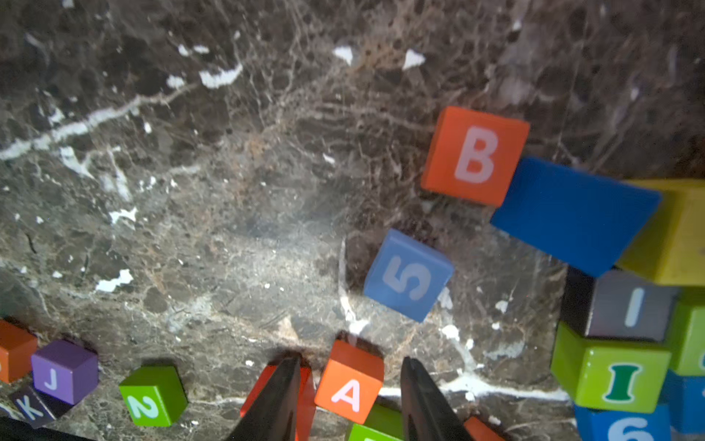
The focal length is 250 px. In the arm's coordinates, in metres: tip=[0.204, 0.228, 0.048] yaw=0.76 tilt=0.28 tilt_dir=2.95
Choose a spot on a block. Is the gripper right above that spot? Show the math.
Block: at (349, 384)
Going straight down, the gripper lands at: (362, 308)
Offset right in the image ~ -0.004 m
Offset up in the image ~ -0.035 m
Image right, in the arm's axes = (cos(yaw), sin(yaw)) = (cos(0.76), sin(0.76)) = (0.725, 0.689)
Image up, in the arm's axes = (-sin(yaw), cos(yaw)) = (-0.689, 0.725)
Move = offset right * image right + offset up * image up = -0.004 * (0.725, 0.689) + (-0.035) * (-0.689, 0.725) = (0.021, -0.028) m
New position = tip + move = (0.204, 0.228) + (0.021, -0.028) = (0.225, 0.200) m
Length of the move = sqrt(0.021**2 + (-0.028)**2) = 0.035 m
Lined up (within 0.02 m)? 0.035 >= 0.02, so no
